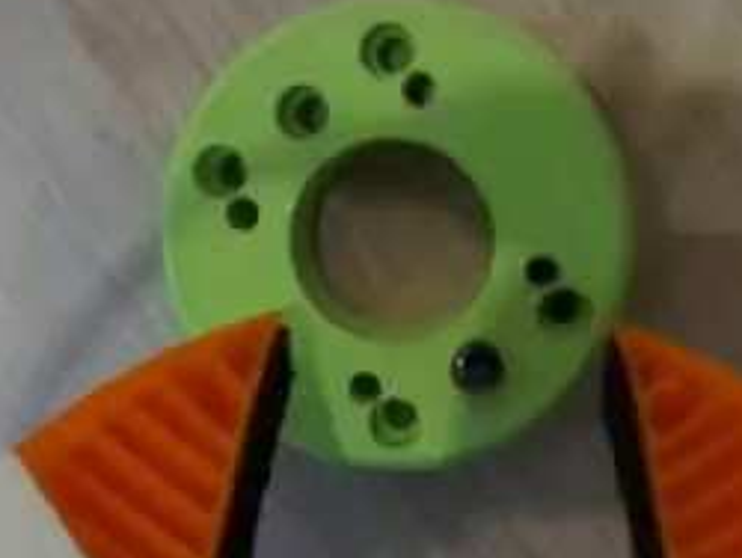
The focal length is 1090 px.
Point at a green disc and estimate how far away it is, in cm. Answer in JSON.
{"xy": [417, 72], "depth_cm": 19.7}
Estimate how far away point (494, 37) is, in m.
0.194
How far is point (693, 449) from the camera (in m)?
0.174
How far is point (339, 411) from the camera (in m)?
0.209
